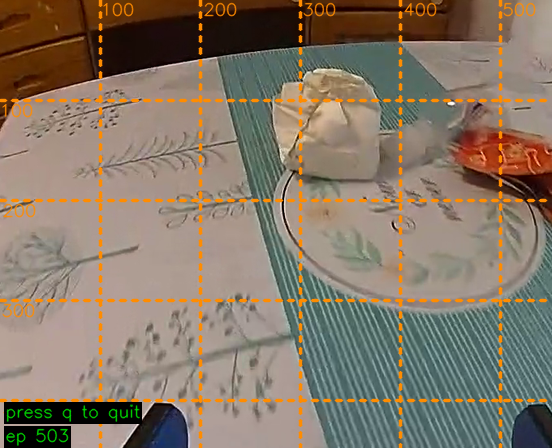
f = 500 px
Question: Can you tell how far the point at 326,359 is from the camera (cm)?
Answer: It's roughly 27 cm from the lens.

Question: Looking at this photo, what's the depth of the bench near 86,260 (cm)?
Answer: Roughly 33 cm from the viewpoint.

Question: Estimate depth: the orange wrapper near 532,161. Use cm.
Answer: Close to 36 cm.

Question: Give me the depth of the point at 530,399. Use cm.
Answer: It's roughly 24 cm from the lens.

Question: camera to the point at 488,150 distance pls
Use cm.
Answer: Roughly 39 cm.

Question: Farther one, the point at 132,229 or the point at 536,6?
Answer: I'd go with the point at 536,6.

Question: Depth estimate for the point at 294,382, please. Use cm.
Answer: That's 26 cm.

